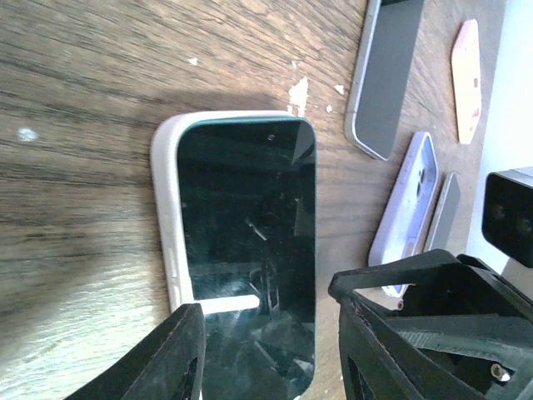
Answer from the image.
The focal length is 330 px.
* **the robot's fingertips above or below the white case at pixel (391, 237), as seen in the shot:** Below.
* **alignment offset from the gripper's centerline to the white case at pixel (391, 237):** Right 4.0 inches, down 2.7 inches.
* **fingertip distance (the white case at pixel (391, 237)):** 8.1 inches.
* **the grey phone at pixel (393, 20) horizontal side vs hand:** Right.
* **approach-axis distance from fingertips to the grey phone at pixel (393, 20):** 7.4 inches.
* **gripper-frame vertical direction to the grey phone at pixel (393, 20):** Up.
